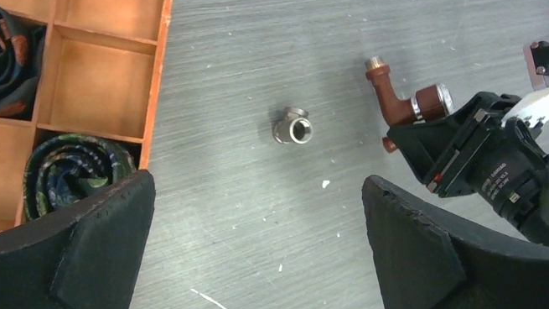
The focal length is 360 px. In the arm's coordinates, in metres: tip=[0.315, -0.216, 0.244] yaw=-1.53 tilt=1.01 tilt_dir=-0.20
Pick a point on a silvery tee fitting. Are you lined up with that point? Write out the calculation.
Silvery tee fitting: at (292, 128)
Spot straight below the gripper: (180, 175)
Gap right in the image ≈ 0.102 m
Gap up in the image ≈ 0.047 m
Image right, in the arm's axes = (cos(yaw), sin(yaw)) = (cos(-1.53), sin(-1.53)) = (0.041, -0.999)
Image up, in the arm's axes = (-sin(yaw), cos(yaw)) = (0.999, 0.041)
Move = gap right × image right + gap up × image up = 0.102 × (0.041, -0.999) + 0.047 × (0.999, 0.041) = (0.051, -0.100) m
Target = tip + move = (0.315, -0.216) + (0.051, -0.100) = (0.366, -0.316) m
Distance to move = √(0.051² + (-0.100)²) = 0.112 m
Lined up (within 0.02 m)? 0.112 ≥ 0.02, so no
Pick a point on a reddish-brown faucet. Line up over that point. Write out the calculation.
Reddish-brown faucet: at (426, 107)
Spot straight below the gripper: (180, 175)
Gap right in the image ≈ 0.237 m
Gap up in the image ≈ 0.070 m
Image right, in the arm's axes = (cos(yaw), sin(yaw)) = (cos(-1.53), sin(-1.53)) = (0.041, -0.999)
Image up, in the arm's axes = (-sin(yaw), cos(yaw)) = (0.999, 0.041)
Move = gap right × image right + gap up × image up = 0.237 × (0.041, -0.999) + 0.070 × (0.999, 0.041) = (0.080, -0.234) m
Target = tip + move = (0.315, -0.216) + (0.080, -0.234) = (0.395, -0.450) m
Distance to move = √(0.080² + (-0.234)²) = 0.247 m
Lined up to begin with (within 0.02 m)? 0.247 ≥ 0.02, so no
